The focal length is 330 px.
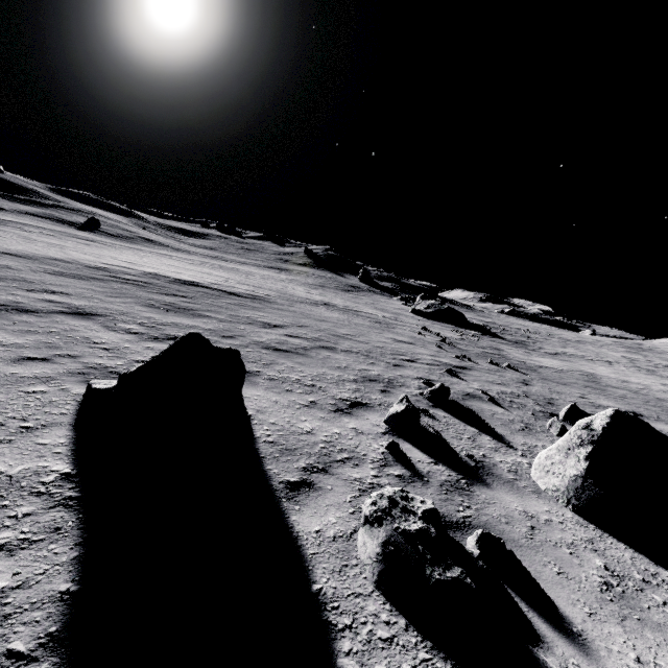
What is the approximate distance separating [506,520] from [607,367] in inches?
1106

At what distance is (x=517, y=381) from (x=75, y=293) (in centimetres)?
1391

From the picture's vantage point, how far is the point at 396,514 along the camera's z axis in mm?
2754

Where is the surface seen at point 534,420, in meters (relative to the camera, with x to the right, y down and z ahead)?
(4.62, 1.98, 7.68)

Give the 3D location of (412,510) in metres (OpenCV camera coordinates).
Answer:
(0.66, 1.49, 2.80)

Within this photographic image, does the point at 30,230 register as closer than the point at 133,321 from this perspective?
No

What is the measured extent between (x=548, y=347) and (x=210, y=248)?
191ft

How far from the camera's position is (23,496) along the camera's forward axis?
7.74 feet

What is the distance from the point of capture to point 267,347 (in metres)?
8.36

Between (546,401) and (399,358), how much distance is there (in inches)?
173

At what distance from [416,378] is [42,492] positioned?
25.4 feet

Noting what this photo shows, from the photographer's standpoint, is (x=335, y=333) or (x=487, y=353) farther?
(x=487, y=353)

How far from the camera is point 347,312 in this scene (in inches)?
802

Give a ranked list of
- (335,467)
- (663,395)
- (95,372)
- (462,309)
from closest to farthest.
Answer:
(335,467) → (95,372) → (663,395) → (462,309)

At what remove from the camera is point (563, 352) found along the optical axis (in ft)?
95.9

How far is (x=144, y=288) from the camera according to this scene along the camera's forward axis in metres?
12.1

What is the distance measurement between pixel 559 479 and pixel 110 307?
387 inches

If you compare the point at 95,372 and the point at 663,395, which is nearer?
the point at 95,372

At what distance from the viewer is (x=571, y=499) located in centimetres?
416

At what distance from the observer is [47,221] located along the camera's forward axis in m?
34.6

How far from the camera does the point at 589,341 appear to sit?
4928cm

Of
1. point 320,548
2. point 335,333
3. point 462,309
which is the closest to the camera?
point 320,548

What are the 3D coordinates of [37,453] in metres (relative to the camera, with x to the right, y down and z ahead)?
(-2.50, 1.00, 2.81)
